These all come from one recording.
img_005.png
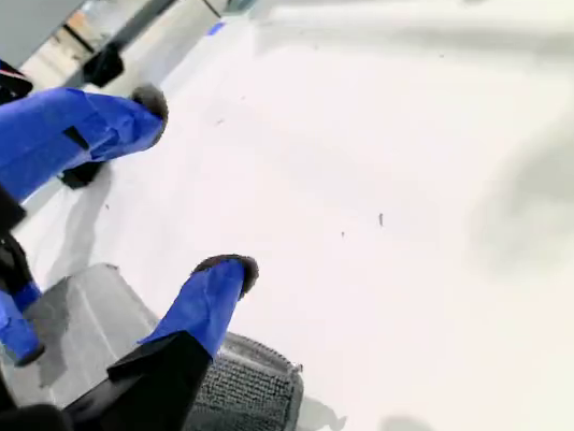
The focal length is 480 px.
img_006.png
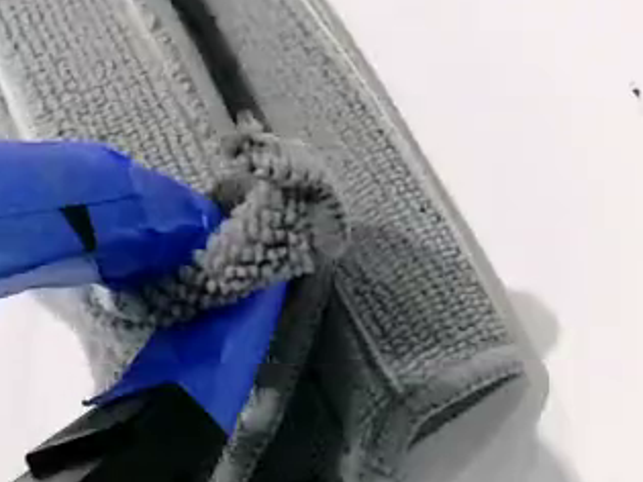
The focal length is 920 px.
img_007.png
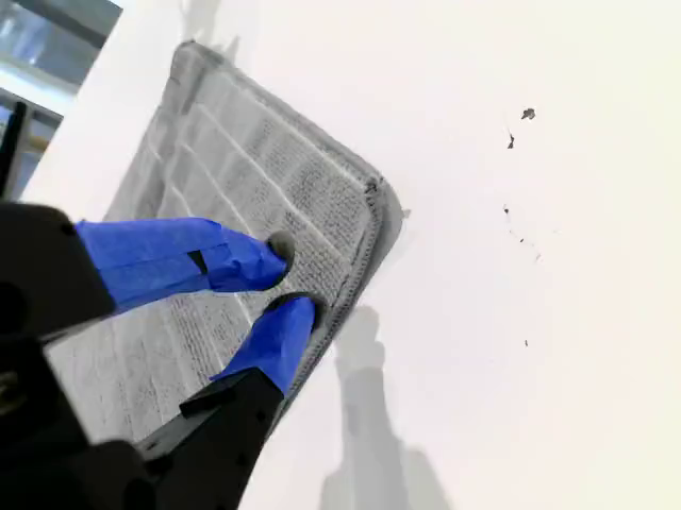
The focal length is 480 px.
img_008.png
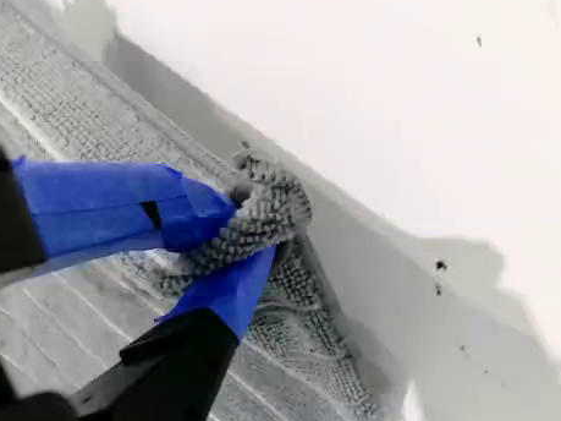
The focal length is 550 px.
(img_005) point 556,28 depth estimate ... 28.2 centimetres.
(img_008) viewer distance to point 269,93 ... 15.0 centimetres.
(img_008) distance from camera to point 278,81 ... 14.6 centimetres.
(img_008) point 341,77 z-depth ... 13.3 centimetres.
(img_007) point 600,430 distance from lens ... 10.6 centimetres.
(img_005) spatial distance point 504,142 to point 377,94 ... 12.2 centimetres.
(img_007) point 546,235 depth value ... 12.8 centimetres.
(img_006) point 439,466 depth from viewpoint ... 17.7 centimetres.
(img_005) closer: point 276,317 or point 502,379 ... Point 502,379.
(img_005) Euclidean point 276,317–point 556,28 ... 22.9 centimetres.
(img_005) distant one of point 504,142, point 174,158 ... Point 174,158.
